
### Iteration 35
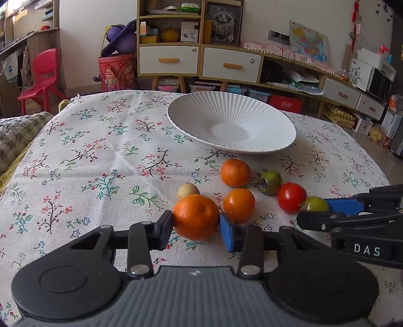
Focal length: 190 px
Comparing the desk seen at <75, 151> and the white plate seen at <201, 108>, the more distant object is the white plate.
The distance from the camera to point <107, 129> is 29.9 centimetres.
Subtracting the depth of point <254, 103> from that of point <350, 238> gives -27.4 centimetres.
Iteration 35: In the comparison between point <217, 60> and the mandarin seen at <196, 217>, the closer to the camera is the mandarin seen at <196, 217>.
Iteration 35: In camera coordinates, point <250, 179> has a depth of 24.0 centimetres.

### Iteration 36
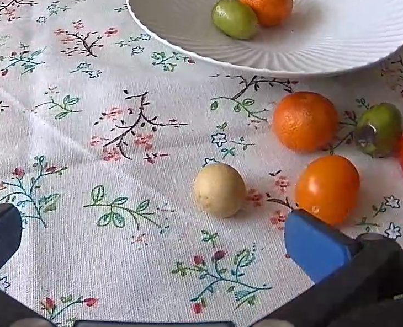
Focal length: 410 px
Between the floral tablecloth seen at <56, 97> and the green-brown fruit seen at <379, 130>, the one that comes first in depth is the green-brown fruit.

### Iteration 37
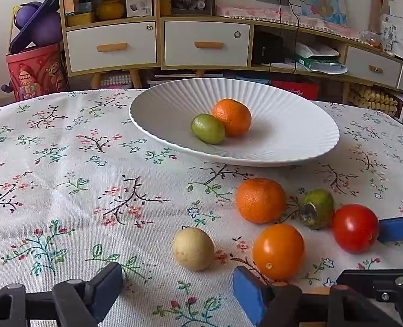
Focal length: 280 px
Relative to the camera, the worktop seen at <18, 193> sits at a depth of 20.4 centimetres.
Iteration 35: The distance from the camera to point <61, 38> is 95.6 centimetres.
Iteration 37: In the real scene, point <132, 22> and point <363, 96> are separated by 133.0 centimetres, point to point.
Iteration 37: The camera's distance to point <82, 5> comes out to 99.1 centimetres.
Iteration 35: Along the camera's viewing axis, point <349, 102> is 112.3 centimetres out.
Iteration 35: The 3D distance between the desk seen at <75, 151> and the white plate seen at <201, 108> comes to 23.4 centimetres.
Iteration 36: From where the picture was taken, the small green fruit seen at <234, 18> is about 28.0 centimetres away.
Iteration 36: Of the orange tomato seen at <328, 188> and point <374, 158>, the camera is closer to the orange tomato seen at <328, 188>.
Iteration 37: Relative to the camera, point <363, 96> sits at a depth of 145.7 centimetres.
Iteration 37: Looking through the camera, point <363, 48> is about 123.0 centimetres away.
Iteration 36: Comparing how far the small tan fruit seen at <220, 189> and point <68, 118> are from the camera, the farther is point <68, 118>.
